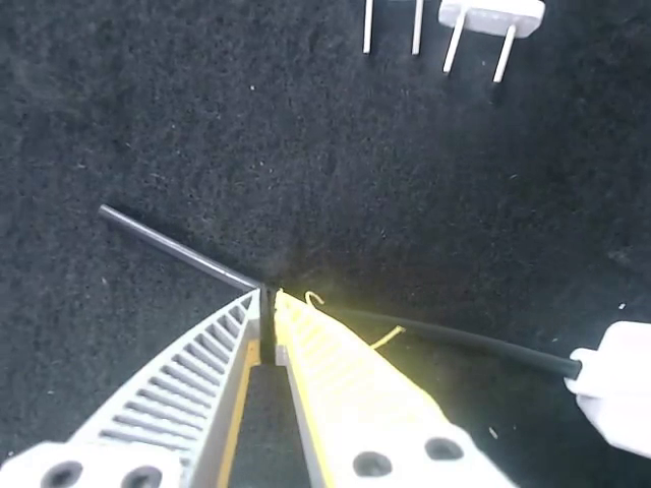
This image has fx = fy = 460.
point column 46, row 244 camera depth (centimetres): 12.8
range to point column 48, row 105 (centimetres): 12.7
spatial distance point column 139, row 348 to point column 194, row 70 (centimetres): 7.7
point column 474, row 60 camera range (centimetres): 12.3
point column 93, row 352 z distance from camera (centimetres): 12.9
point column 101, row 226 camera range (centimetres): 12.8
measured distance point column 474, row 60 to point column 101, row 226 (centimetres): 11.0
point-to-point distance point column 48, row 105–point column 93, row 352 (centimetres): 6.9
